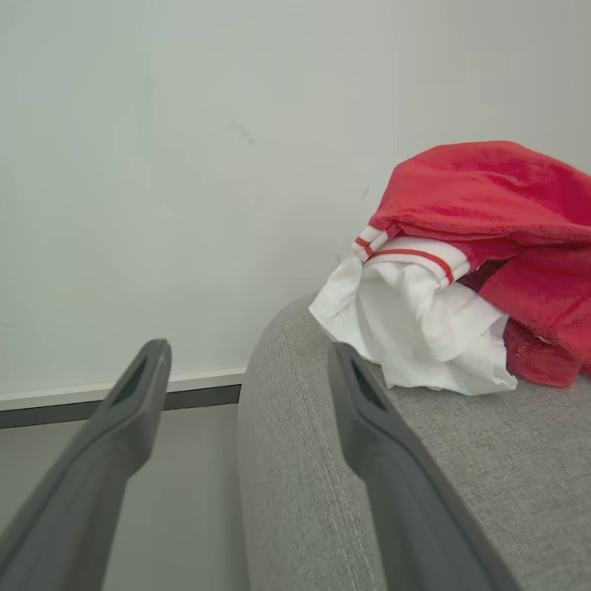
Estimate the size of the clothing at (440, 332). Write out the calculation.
True size ≈ 10.5 cm
Edges: (351, 256), (507, 389)
Apparent size = √((507 - 351)² + (389 - 256)²) = 205 px
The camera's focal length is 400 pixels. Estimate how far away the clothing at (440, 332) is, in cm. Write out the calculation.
Distance from the camera = focal length · true size / apparent size = 400 · 10.5 / 205 = 20.5 cm
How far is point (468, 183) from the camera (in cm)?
21.4
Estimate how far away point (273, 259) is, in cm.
57.4
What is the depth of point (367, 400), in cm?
8.5
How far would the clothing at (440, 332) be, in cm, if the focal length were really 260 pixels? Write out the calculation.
Distance from the camera = focal length · true size / apparent size = 260 · 10.5 / 205 = 13.3 cm
